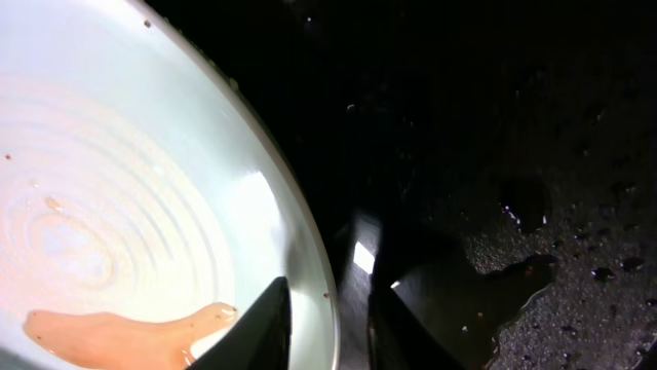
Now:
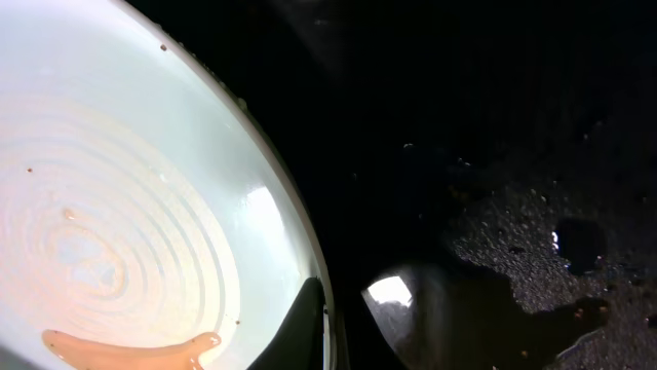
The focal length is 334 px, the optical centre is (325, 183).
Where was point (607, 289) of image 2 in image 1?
[554, 245]
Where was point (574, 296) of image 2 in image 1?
[524, 254]
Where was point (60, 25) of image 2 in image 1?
out of view
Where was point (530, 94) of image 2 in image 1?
[465, 48]
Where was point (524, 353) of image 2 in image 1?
[480, 314]
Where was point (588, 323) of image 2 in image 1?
[539, 280]
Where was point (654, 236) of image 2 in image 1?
[594, 190]
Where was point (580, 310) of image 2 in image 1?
[530, 268]
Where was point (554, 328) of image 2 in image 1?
[508, 287]
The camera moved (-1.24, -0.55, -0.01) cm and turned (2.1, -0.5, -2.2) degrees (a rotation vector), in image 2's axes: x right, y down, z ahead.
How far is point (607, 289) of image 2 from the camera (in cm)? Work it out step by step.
In image 1: (554, 245)
Lens distortion: small
With the camera's turn undone = (554, 245) rotated by (-2.1, 0.5, 2.2) degrees = (557, 267)
Shift in x = 557 − 607 = -50 px
Pixels from centre = 557 − 325 = 232 px
Depth = (focal length × move right − pixels from centre × move ahead) ÷ shift = (334 × (-1.24) − 232 × (-0.01)) ÷ (-50) = (-414.16 − (-2.32)) ÷ (-50) = -411.84 ÷ (-50) = 8.2 cm
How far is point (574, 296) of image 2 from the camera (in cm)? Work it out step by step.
In image 1: (524, 254)
Lens distortion: small
With the camera's turn undone = (524, 254) rotated by (-2.1, 0.5, 2.2) degrees = (527, 275)
Shift in x = 527 − 574 = -47 px
Pixels from centre = 527 − 325 = 202 px
Depth = (focal length × move right − pixels from centre × move ahead) ÷ shift = (334 × (-1.24) − 202 × (-0.01)) ÷ (-47) = (-414.16 − (-2.02)) ÷ (-47) = -412.14 ÷ (-47) = 8.8 cm
